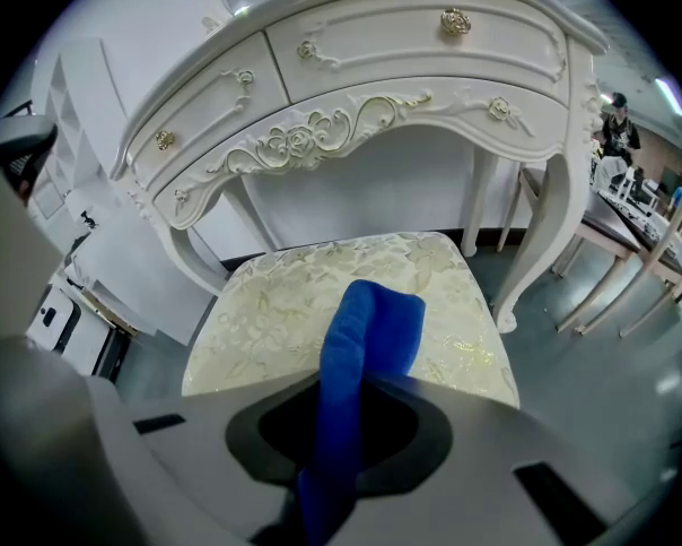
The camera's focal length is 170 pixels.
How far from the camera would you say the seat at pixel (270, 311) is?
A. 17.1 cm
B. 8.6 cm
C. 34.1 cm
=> A. 17.1 cm
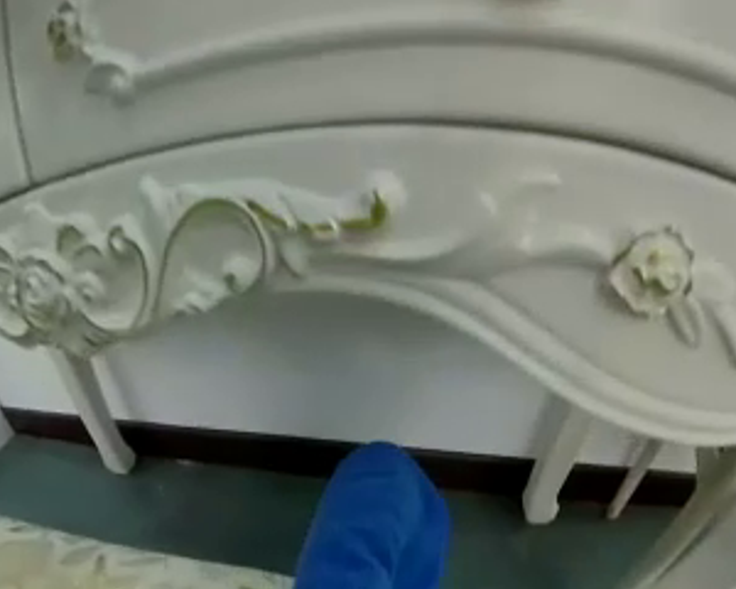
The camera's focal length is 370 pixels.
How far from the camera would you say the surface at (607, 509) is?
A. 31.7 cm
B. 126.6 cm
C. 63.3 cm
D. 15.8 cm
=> C. 63.3 cm
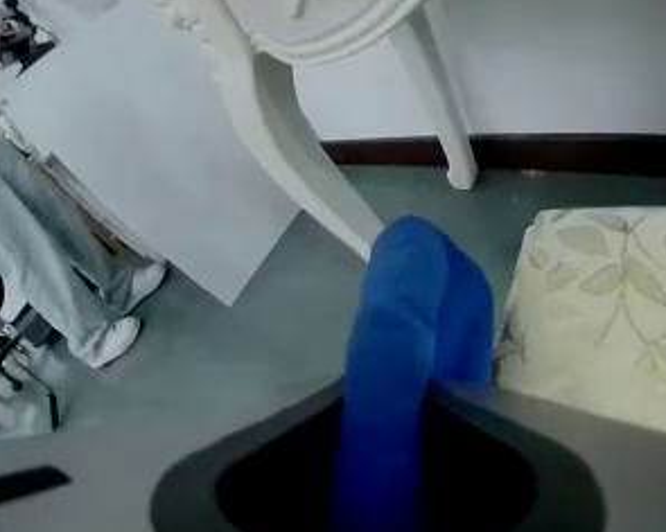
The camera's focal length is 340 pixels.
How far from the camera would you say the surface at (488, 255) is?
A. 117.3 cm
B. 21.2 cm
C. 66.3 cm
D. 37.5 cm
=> C. 66.3 cm
